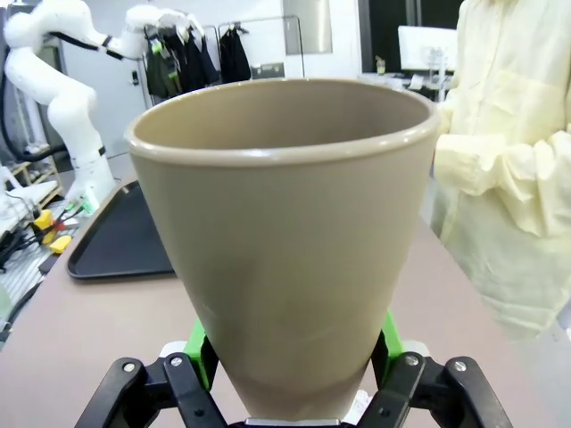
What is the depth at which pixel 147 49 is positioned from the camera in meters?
0.842

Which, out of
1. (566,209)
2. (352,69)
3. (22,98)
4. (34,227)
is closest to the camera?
(566,209)

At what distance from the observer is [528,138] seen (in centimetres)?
38.2

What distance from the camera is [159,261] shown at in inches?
16.10

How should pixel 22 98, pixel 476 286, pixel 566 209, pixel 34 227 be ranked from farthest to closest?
pixel 22 98, pixel 34 227, pixel 476 286, pixel 566 209

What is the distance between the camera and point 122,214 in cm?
55.3

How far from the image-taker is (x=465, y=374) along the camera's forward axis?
0.081 m

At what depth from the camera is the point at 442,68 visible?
2.502 metres

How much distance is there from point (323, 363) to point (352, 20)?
14.446 feet

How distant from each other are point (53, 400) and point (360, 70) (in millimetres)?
4424

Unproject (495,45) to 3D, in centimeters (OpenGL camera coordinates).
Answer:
(34.6, 29.9, -40.1)

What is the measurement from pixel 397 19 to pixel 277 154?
4.692 m

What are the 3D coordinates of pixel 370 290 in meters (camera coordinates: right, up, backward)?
(0.020, -0.016, -0.075)

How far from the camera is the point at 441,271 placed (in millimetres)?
351

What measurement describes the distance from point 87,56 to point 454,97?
4394 mm

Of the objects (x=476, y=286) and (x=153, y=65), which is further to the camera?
(x=153, y=65)

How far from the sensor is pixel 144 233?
482 millimetres

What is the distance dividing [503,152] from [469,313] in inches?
10.07

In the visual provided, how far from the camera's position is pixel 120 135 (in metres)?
3.872

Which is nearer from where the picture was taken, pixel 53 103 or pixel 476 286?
pixel 476 286

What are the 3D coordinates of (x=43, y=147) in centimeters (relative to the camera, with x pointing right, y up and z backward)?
(-264.3, 83.4, -271.2)

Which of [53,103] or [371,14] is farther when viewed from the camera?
[371,14]

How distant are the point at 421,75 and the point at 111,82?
3.672 meters
